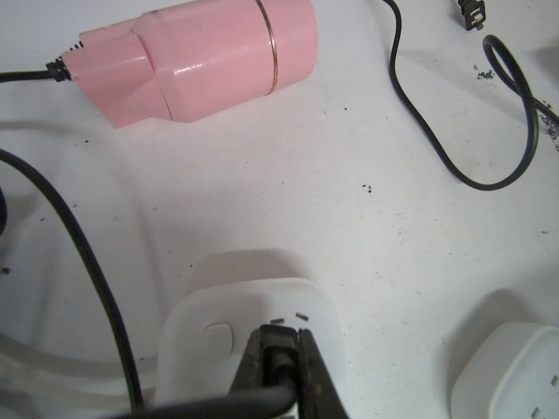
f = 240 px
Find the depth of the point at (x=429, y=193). 21.0 cm
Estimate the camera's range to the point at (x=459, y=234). 20.2 cm
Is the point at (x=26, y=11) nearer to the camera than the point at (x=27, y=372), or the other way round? the point at (x=27, y=372)
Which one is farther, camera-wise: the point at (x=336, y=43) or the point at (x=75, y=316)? the point at (x=336, y=43)
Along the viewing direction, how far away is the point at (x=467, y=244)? 20.0 cm
